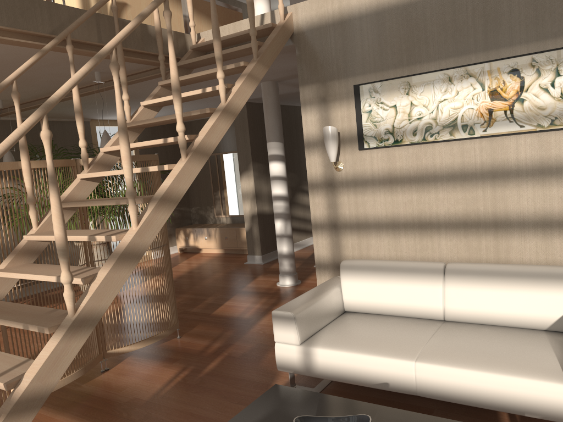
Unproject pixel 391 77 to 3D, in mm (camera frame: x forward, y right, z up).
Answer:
(3516, 795, 965)

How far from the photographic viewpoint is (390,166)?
362cm

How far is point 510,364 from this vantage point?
7.79 feet

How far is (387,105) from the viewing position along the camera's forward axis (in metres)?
3.55

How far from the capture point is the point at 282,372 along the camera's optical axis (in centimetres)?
344

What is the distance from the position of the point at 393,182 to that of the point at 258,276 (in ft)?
10.6

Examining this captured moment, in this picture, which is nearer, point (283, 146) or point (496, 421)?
point (496, 421)

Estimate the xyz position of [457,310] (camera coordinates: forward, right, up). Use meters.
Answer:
(2.99, 1.08, -0.61)

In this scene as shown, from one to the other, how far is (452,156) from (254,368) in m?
2.07

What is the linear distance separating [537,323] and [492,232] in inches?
28.7

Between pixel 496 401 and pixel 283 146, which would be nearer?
pixel 496 401

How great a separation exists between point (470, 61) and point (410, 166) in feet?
2.61

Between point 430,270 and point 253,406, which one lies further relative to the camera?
point 430,270

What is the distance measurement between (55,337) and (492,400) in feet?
6.75

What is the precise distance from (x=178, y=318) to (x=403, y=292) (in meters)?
2.61

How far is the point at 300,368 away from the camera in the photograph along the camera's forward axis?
9.63ft

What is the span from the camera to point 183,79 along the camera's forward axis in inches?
148

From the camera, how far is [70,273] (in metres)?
2.21

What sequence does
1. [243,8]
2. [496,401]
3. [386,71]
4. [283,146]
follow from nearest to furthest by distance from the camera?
[496,401], [386,71], [283,146], [243,8]

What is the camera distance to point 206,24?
20.2ft

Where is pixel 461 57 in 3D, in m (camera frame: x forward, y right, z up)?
(3.25, 1.20, 1.02)

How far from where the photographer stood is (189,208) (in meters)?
9.30

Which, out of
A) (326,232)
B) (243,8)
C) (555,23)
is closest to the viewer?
(555,23)
